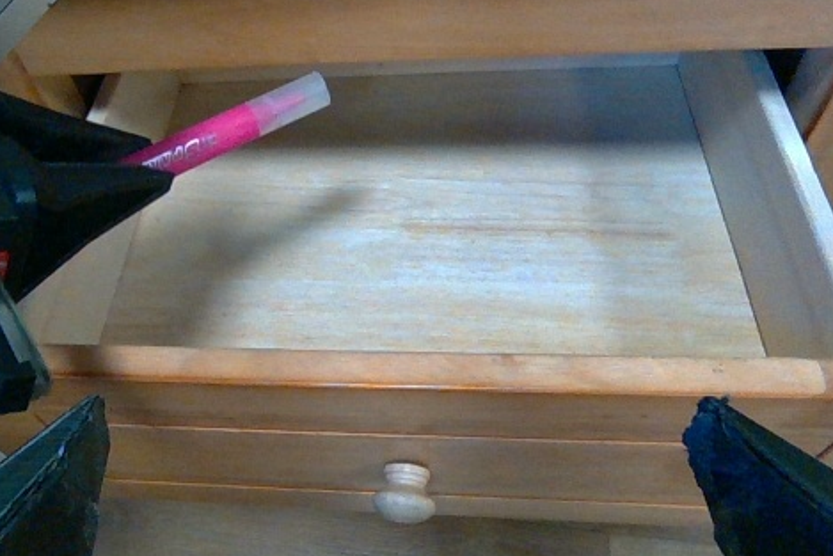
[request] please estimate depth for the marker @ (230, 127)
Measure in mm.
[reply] The camera is 295mm from the marker @ (230, 127).
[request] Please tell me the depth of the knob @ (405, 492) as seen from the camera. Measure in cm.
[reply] Approximately 27.1cm.
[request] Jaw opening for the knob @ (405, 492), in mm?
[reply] I'd put it at 20mm.
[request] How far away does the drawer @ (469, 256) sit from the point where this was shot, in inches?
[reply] Its depth is about 15.2in.
